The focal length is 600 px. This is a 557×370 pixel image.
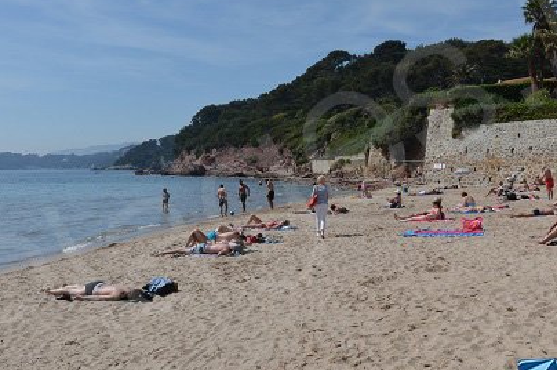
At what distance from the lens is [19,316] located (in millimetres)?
8589

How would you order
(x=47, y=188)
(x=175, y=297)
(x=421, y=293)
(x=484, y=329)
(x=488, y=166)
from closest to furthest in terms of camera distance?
(x=484, y=329), (x=421, y=293), (x=175, y=297), (x=488, y=166), (x=47, y=188)

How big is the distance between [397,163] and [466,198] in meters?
26.0

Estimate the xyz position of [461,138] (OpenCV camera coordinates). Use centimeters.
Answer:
(1107, -279, 3570)

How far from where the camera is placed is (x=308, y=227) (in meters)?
16.6

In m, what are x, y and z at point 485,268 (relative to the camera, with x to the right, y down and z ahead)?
(3.00, 1.21, 8.57)

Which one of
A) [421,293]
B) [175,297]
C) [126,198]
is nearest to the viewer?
[421,293]

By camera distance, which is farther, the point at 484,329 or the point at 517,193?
the point at 517,193

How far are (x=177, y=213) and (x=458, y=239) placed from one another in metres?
20.0

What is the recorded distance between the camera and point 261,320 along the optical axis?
711 cm

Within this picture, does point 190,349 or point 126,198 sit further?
point 126,198

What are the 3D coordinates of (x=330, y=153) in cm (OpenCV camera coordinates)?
(527, -316, 6050)

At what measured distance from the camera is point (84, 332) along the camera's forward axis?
7497mm

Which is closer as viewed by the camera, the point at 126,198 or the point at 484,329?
the point at 484,329

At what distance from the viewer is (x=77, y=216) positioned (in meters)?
30.6

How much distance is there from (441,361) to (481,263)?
4.30 metres

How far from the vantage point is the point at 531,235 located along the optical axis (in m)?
11.7

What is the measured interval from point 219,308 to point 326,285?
161 centimetres

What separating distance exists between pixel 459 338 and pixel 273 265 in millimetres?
5333

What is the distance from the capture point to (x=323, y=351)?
5.77 metres

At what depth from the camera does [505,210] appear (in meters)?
17.6

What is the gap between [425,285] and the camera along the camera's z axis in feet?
25.9

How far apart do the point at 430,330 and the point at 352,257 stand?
190 inches
